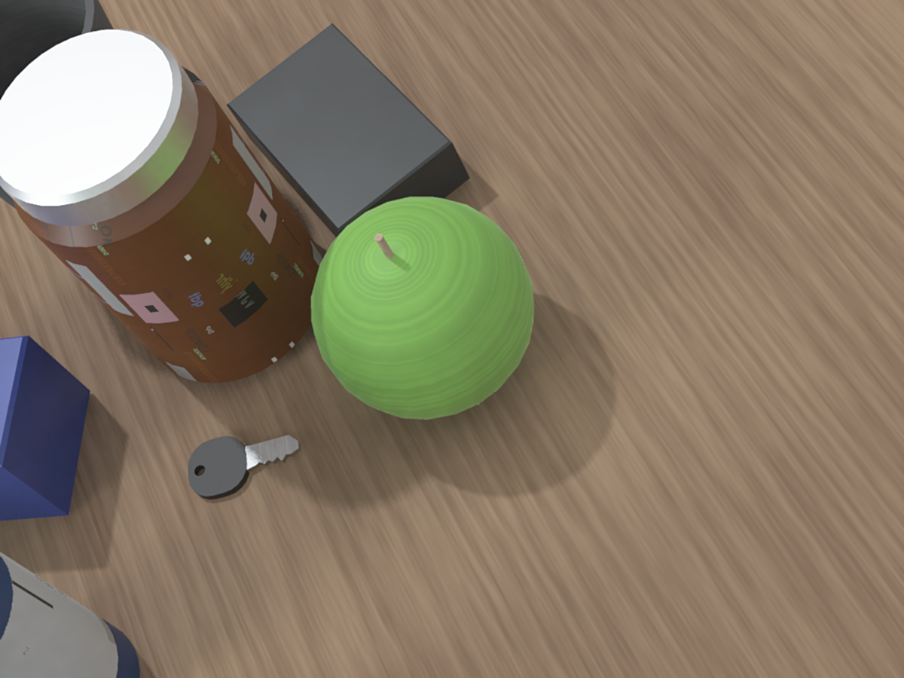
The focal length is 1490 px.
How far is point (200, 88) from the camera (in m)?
0.45
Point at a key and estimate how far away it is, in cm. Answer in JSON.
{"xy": [233, 463], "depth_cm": 49.5}
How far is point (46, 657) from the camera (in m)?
0.42
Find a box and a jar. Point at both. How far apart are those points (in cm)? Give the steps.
Box: at (345, 132), depth ≈ 52.2 cm
Jar: at (157, 204), depth ≈ 43.0 cm
Difference across the image ≈ 5.8 cm
Depth difference = 52.2 − 43.0 = 9.2 cm
Distance = √(difference across the image² + depth difference²) = √(5.8² + 9.2²) = 10.9 cm
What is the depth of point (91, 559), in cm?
49.7
